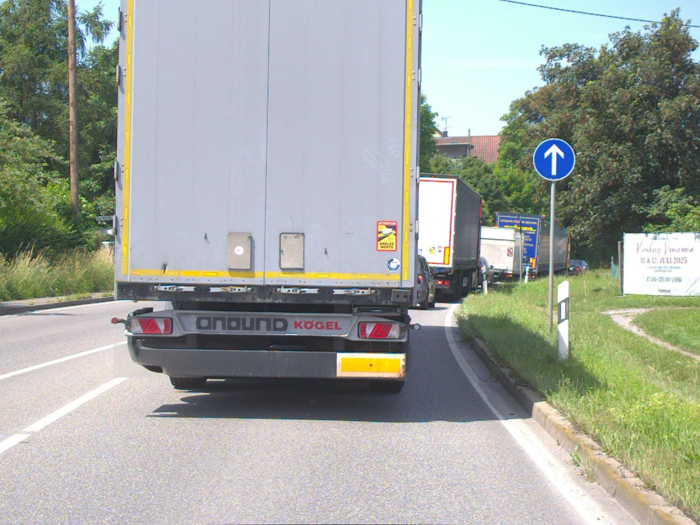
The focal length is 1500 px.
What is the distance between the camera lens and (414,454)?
36.0ft

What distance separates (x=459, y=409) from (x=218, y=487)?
16.8 feet

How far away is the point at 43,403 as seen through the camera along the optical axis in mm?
13849

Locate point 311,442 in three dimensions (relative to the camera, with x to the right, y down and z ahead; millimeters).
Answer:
(-311, 1437, 12049)

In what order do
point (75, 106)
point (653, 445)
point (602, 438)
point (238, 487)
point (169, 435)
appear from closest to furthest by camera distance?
point (238, 487) → point (653, 445) → point (602, 438) → point (169, 435) → point (75, 106)

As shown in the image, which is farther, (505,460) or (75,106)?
(75,106)

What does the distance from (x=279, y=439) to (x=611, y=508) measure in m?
3.53

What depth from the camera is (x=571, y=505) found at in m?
8.84

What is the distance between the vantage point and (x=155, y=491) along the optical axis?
916cm

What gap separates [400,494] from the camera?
30.1 feet

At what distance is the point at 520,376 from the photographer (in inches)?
623

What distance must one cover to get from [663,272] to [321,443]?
108 feet

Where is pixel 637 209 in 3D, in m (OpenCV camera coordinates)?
(8.83, -1.61, 46.25)

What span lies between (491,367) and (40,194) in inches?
787

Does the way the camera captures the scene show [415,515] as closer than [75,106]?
Yes

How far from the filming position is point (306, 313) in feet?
51.6

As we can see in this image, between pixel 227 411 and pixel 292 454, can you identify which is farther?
pixel 227 411

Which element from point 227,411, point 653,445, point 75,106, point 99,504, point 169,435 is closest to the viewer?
point 99,504

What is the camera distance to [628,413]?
12.2 metres

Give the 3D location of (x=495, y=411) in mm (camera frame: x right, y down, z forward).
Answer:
(1350, 1369, 13941)

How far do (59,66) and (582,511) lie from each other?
44.9m

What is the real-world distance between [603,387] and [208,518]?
20.7ft

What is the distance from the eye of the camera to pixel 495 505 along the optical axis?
8843mm
